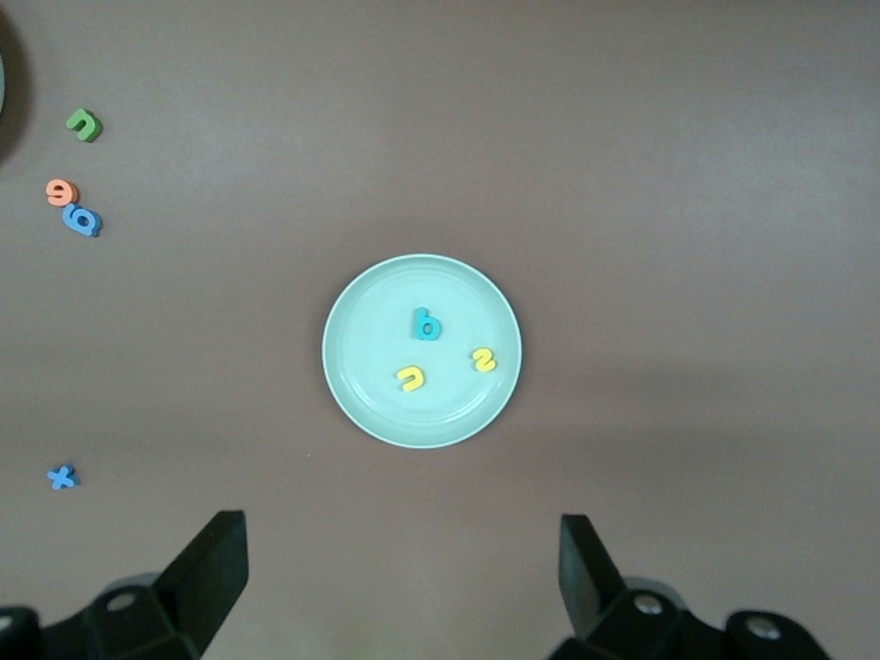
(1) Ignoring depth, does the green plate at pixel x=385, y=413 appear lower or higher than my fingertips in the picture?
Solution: higher
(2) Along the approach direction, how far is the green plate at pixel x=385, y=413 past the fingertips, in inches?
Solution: 15.3 inches
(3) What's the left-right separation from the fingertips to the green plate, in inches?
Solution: left: 1.8 inches
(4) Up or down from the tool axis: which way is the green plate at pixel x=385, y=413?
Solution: down
